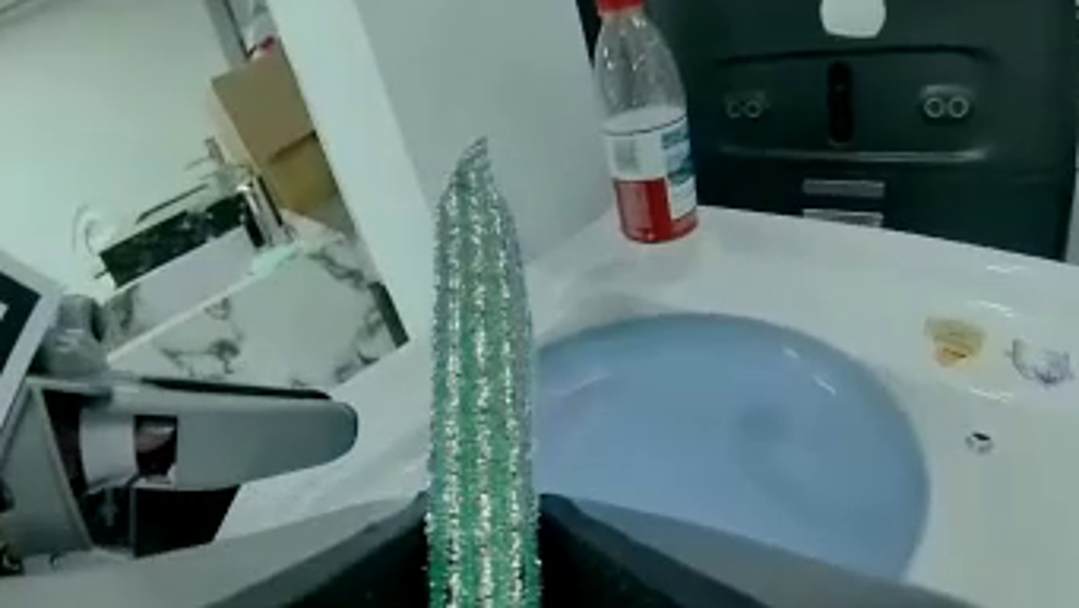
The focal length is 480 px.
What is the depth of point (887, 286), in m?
0.267
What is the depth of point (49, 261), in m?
2.589
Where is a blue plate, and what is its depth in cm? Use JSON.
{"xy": [735, 435], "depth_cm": 24.8}
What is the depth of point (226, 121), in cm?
128.2
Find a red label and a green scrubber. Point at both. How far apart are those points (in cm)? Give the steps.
Red label: at (653, 210), depth: about 34.4 cm
Green scrubber: at (482, 400), depth: about 9.9 cm
Offset across the image: about 14.2 cm
Depth offset = 34.4 - 9.9 = 24.5 cm
Distance = sqrt(offset across the image^2 + depth offset^2) = sqrt(14.2^2 + 24.5^2) = 28.3 cm
